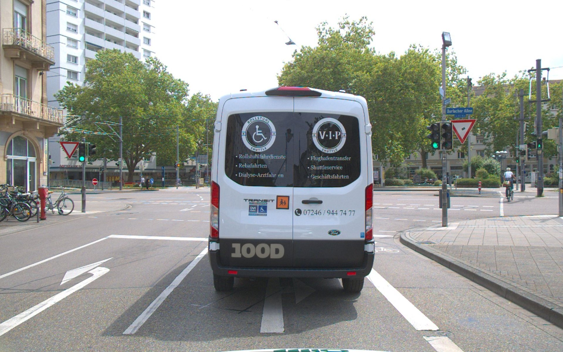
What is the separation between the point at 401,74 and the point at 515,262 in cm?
5126

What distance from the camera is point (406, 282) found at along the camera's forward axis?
276 inches

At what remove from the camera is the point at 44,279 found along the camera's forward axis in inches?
298

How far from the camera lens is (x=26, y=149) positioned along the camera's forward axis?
28156mm

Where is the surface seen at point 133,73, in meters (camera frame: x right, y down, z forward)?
(-25.37, -15.76, 78.66)

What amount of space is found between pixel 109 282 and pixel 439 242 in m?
6.83

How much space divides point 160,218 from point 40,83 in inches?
666

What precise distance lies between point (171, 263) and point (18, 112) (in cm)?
2111

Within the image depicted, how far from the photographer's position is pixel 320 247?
5.18 m

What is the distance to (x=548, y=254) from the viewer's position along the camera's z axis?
8.43 metres

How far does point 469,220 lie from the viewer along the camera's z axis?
16812 mm

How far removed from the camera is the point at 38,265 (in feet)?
28.8

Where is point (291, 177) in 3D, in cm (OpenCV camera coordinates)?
(6, 4, 529)

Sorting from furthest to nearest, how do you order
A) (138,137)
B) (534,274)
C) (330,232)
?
(138,137)
(534,274)
(330,232)

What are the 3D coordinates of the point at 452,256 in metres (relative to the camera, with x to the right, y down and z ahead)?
(3.04, 1.45, 8.66)

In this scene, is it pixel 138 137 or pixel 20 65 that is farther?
pixel 138 137

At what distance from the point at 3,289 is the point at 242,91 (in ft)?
15.4

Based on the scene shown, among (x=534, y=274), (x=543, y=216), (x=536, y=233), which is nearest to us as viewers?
(x=534, y=274)

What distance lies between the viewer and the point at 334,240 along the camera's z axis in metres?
5.24

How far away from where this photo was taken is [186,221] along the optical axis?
56.0ft

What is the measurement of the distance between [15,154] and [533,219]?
1032 inches

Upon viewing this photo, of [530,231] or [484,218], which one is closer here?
[530,231]

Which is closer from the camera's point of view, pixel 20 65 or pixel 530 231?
pixel 530 231
